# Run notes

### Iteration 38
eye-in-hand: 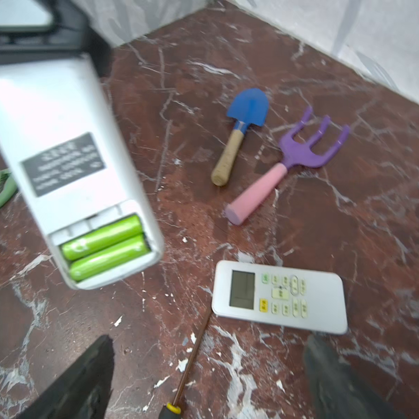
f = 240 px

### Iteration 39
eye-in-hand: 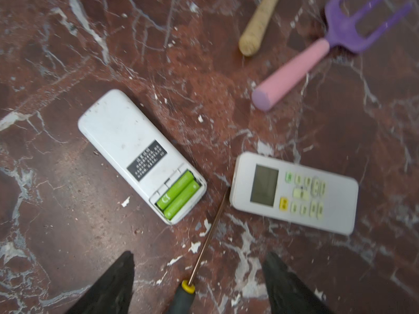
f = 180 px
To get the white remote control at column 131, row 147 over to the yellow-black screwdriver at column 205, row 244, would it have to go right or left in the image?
right
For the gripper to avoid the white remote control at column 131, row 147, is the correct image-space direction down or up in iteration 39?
down
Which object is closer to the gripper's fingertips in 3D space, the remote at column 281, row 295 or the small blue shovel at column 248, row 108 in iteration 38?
the remote
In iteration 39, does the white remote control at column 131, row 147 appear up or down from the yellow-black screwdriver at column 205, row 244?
up
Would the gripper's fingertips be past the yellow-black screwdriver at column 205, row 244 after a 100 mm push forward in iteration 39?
yes
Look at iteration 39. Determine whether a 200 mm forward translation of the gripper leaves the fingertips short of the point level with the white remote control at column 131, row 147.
no
